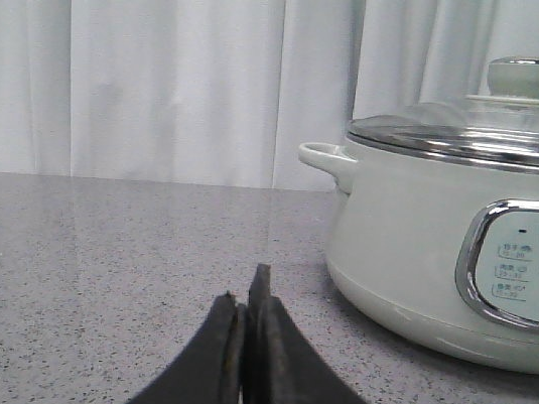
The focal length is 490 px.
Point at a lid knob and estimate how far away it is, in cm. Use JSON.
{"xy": [524, 77], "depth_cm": 34.8}
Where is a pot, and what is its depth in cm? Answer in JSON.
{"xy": [454, 253], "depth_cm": 29.2}
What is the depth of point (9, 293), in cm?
38.7
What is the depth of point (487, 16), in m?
0.752
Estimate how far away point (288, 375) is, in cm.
8.2
